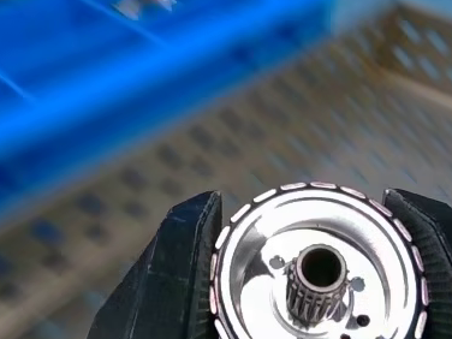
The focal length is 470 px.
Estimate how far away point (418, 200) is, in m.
0.09
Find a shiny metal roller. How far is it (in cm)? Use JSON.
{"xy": [319, 286], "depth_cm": 7.6}
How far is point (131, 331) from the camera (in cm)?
6.3
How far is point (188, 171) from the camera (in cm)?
18.5
